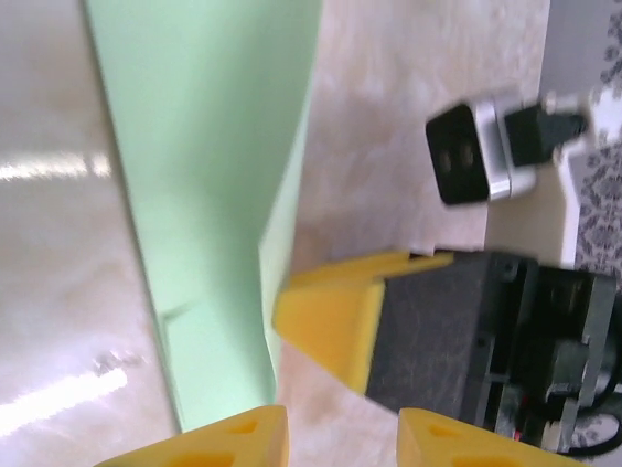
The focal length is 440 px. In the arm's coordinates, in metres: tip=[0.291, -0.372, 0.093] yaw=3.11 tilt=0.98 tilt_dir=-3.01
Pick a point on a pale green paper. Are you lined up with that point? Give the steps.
Pale green paper: pixel (206, 77)
Spot straight below the gripper: (141, 334)
Error right in the image ≈ 0.033 m
Error up in the image ≈ 0.076 m
Image right, in the arm's axes = (cos(yaw), sin(yaw)) = (cos(3.11), sin(3.11)) = (-1.000, 0.032)
Image up, in the arm's axes = (-sin(yaw), cos(yaw)) = (-0.032, -1.000)
Move = error right × image right + error up × image up = 0.033 × (-1.000, 0.032) + 0.076 × (-0.032, -1.000) = (-0.035, -0.075) m
Goal = tip + move = (0.291, -0.372) + (-0.035, -0.075) = (0.256, -0.447) m
Length of the move = √((-0.035)² + (-0.075)²) = 0.083 m
Lined up (within 0.02 m)? 0.083 ≥ 0.02, so no
